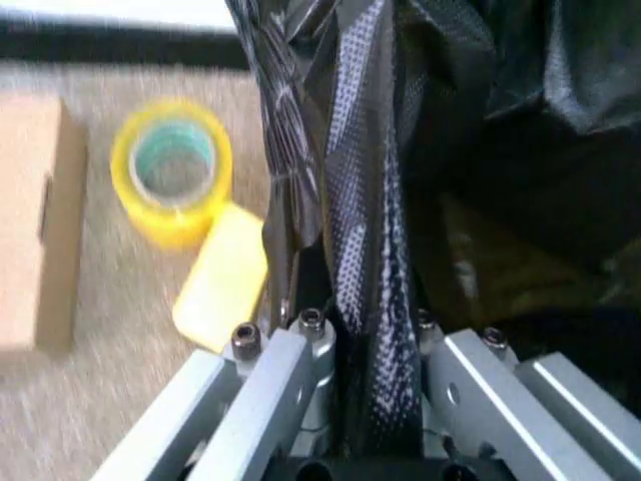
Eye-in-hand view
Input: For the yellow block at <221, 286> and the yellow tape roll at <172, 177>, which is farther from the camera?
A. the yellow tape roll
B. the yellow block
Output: A
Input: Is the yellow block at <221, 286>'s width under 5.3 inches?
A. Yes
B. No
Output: A
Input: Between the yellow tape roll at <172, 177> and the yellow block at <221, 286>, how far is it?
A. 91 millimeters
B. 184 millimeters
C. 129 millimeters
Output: C
